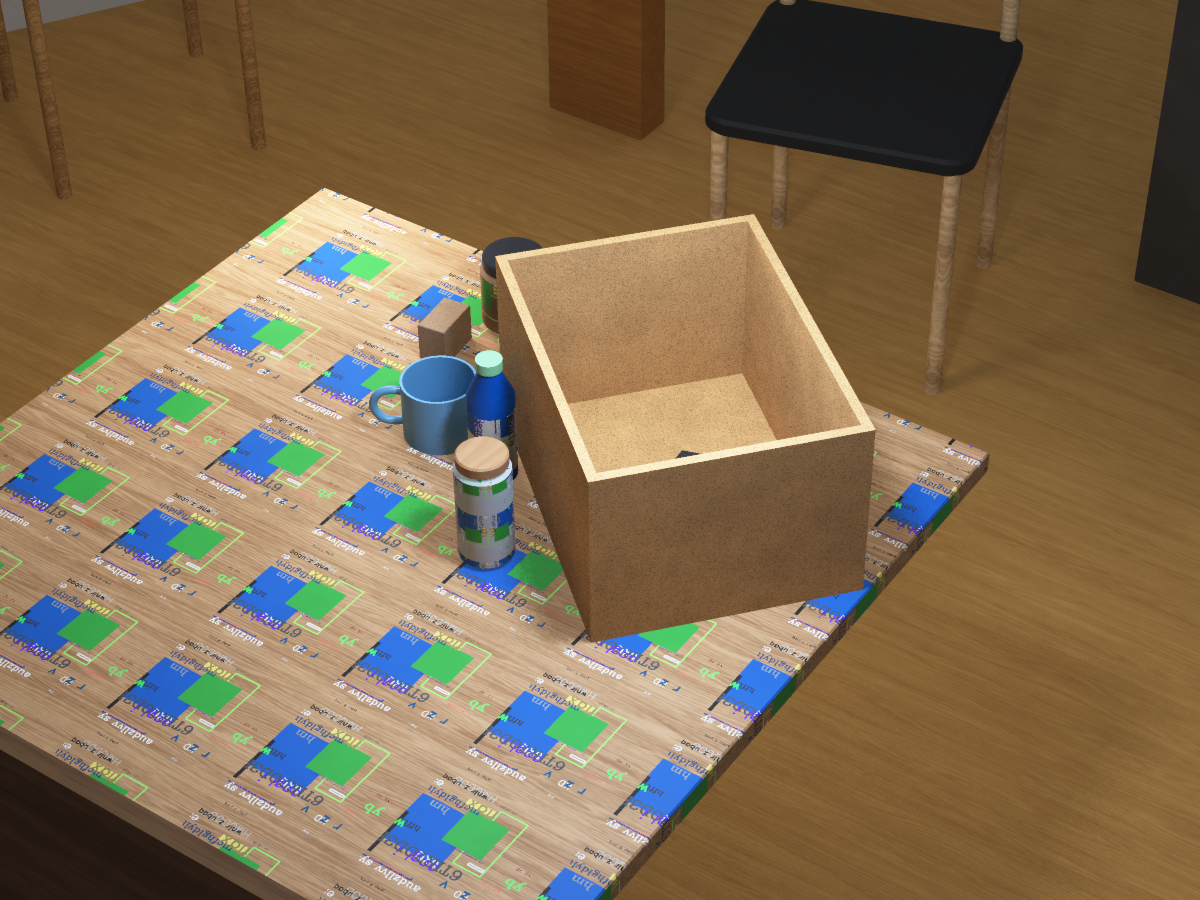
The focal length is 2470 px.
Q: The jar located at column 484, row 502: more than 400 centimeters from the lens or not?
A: No.
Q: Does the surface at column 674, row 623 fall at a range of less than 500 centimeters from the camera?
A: Yes.
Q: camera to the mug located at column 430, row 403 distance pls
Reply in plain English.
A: About 277 centimeters from the camera.
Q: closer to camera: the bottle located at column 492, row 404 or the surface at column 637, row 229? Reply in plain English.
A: The closer one is the bottle located at column 492, row 404.
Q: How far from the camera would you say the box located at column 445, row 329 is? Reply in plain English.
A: 291 centimeters.
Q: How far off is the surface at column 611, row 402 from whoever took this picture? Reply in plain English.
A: Somewhere near 288 centimeters.
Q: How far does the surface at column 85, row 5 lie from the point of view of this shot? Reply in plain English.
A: That's 509 centimeters.
